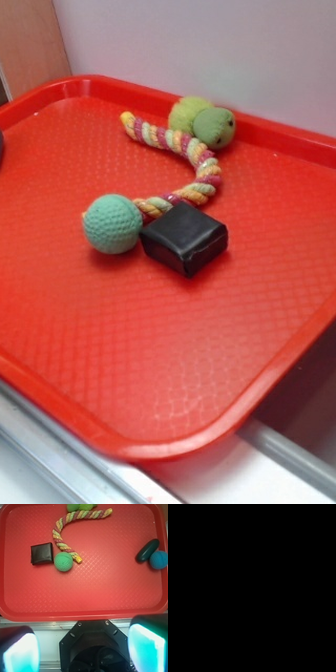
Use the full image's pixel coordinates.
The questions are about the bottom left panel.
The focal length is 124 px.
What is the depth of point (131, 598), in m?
0.288
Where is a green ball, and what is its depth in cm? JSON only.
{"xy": [63, 561], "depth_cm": 25.4}
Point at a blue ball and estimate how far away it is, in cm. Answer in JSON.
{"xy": [158, 560], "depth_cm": 26.6}
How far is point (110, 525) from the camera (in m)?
0.295
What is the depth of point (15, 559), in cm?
28.2
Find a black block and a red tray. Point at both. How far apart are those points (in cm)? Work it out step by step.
Black block: pixel (42, 553), depth ≈ 26.8 cm
Red tray: pixel (83, 606), depth ≈ 28.3 cm
Gap across the image ≈ 14.9 cm
Depth gap = 28.3 − 26.8 = 1.5 cm
Total distance = √(gap across the image² + depth gap²) = √(14.9² + 1.5²) = 15.0 cm
